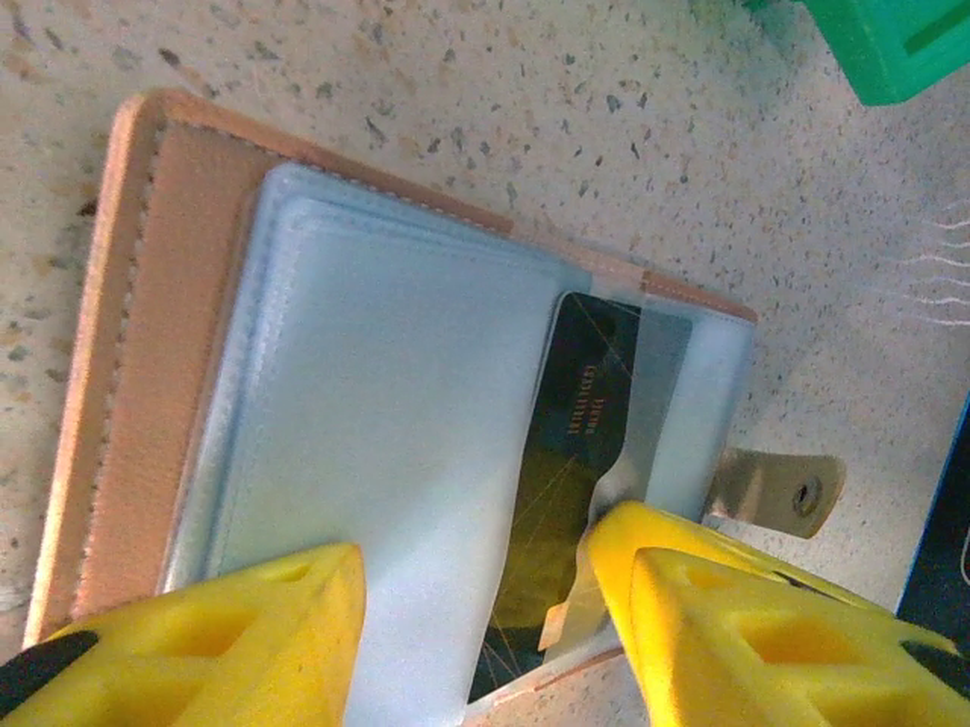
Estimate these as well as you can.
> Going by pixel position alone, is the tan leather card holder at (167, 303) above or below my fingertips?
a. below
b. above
b
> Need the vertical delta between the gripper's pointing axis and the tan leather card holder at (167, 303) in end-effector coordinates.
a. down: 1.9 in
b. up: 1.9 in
b
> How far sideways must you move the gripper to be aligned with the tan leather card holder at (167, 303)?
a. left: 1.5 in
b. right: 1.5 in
a
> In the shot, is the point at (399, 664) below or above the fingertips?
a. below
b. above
a
